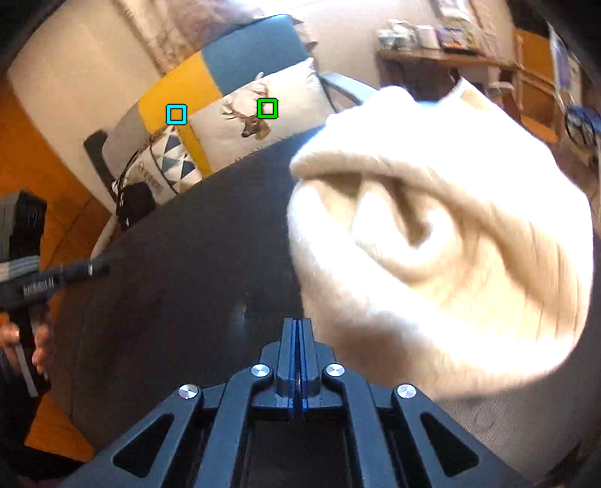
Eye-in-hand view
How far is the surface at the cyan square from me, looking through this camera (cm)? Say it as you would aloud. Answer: Seventy-one centimetres.
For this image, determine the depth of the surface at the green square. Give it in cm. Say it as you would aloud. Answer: Sixty-four centimetres.
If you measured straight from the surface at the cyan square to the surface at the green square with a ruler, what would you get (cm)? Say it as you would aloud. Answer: Forty-one centimetres.
